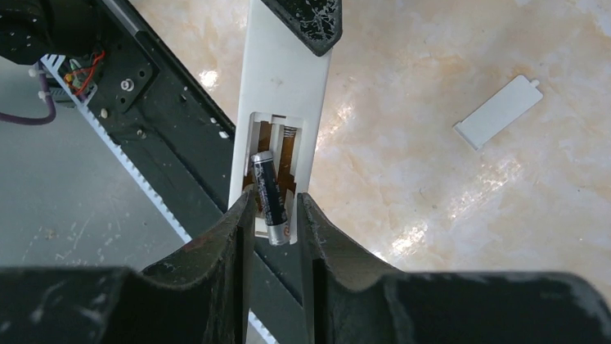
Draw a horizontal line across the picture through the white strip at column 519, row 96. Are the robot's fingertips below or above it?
below
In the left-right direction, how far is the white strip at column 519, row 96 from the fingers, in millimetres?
183 mm to the right
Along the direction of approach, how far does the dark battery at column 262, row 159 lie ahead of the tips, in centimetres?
1.7 cm
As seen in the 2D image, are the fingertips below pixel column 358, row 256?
no
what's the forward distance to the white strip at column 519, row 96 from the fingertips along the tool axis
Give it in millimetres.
122 mm
